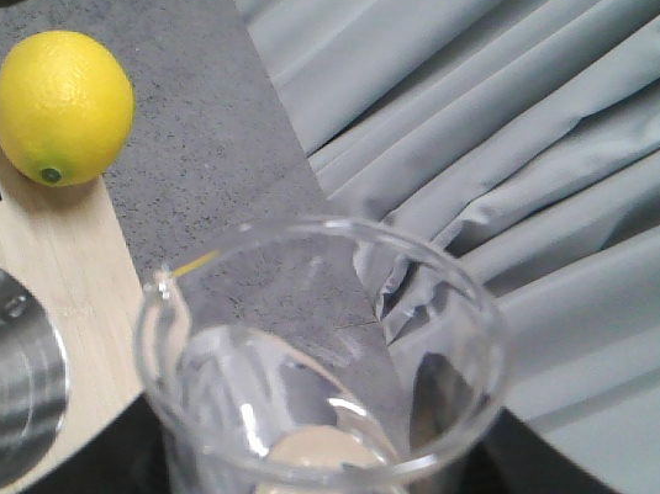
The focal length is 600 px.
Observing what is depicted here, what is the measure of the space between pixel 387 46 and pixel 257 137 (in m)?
0.169

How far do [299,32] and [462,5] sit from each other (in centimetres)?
19.7

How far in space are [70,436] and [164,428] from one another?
7.81 inches

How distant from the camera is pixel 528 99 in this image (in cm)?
56.2

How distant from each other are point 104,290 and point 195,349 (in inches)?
9.33

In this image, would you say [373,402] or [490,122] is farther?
[490,122]

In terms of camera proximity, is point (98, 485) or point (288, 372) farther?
point (288, 372)

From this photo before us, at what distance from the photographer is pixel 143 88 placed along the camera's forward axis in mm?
472

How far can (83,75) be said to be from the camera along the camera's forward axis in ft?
0.910

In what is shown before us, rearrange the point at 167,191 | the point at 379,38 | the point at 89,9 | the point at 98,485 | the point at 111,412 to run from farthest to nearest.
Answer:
the point at 379,38, the point at 89,9, the point at 167,191, the point at 111,412, the point at 98,485

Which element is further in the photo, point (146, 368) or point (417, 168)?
point (417, 168)

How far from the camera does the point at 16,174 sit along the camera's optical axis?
0.298 metres

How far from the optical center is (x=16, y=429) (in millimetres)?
122

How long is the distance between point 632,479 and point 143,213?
17.88 inches

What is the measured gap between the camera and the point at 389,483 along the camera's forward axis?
0.065 metres

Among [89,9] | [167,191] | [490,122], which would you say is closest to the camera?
[167,191]

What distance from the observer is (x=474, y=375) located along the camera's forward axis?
0.102 m

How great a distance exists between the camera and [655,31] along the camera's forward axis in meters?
0.495

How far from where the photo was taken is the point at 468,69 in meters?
0.577

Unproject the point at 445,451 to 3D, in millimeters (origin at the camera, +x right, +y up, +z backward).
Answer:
(19, -33, -98)

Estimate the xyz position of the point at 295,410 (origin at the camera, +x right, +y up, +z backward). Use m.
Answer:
(-0.006, -0.027, -0.099)

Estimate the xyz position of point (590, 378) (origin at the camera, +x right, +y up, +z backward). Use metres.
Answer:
(0.232, -0.118, -0.551)

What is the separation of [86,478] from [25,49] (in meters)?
0.261
